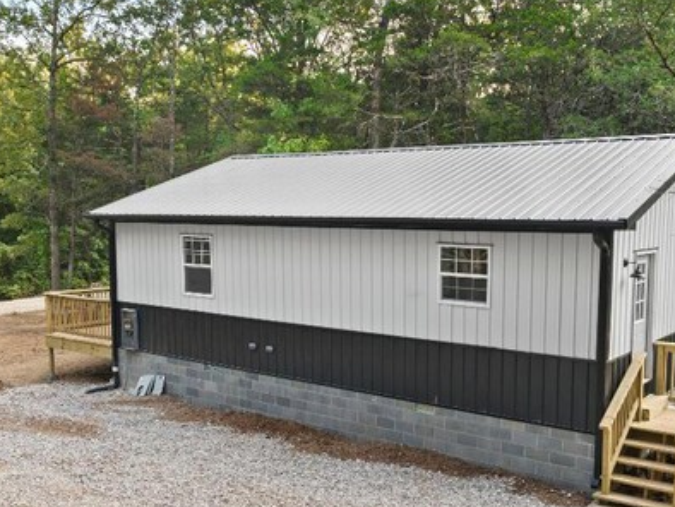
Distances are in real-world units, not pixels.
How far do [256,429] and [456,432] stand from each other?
327 centimetres

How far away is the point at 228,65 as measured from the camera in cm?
3324

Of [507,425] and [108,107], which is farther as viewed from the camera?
[108,107]

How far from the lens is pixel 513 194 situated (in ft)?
31.6

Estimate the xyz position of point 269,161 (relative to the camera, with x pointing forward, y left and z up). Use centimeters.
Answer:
(1627, 139, 190)

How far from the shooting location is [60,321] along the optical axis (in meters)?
15.4

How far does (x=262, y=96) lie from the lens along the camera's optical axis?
97.9 feet

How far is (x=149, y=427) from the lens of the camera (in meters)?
11.4

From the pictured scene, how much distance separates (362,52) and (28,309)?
1405 cm

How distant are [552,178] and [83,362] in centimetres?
1106

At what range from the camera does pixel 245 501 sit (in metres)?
8.17

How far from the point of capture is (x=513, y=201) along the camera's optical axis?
9341 millimetres

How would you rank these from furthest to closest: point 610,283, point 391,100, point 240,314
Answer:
point 391,100 → point 240,314 → point 610,283

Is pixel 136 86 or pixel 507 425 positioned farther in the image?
pixel 136 86

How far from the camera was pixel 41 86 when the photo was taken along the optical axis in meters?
28.3

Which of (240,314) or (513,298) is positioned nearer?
(513,298)

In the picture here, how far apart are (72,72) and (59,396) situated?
61.3ft

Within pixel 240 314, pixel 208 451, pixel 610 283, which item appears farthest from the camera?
pixel 240 314

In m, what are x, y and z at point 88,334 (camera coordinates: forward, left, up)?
(15.08, 4.80, -1.60)

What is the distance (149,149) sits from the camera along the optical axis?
27293 mm

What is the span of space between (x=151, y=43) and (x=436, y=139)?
37.5 ft

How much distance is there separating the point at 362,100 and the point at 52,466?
18.5 metres

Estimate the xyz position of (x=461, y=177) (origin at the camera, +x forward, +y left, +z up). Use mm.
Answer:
(11200, -1833, 1114)
